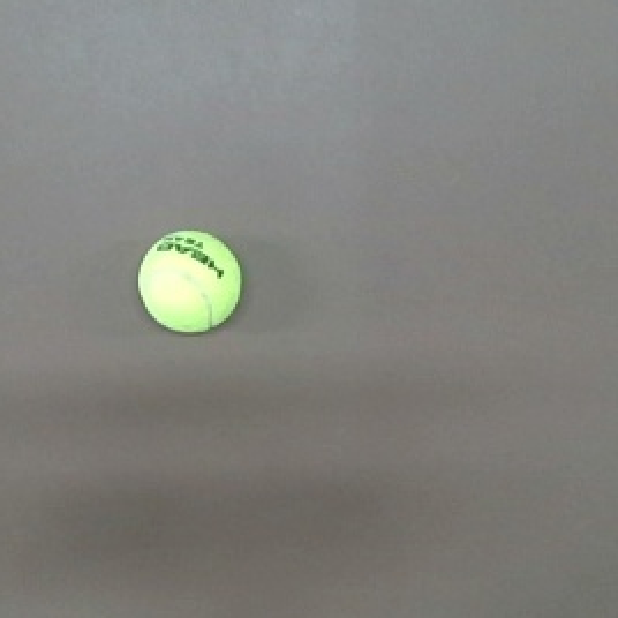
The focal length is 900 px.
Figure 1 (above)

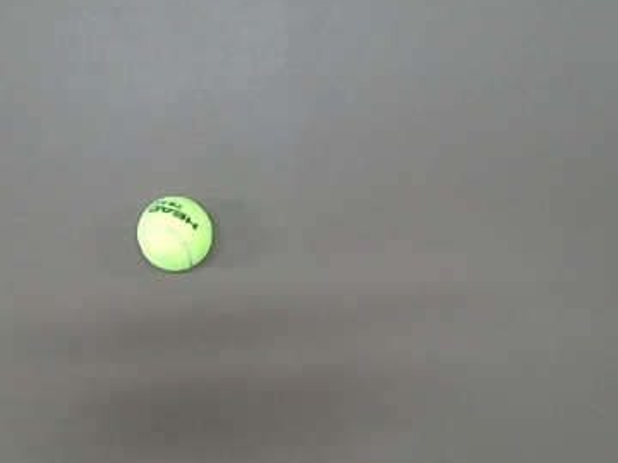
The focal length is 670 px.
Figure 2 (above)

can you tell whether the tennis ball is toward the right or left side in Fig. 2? left
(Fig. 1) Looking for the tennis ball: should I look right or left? left
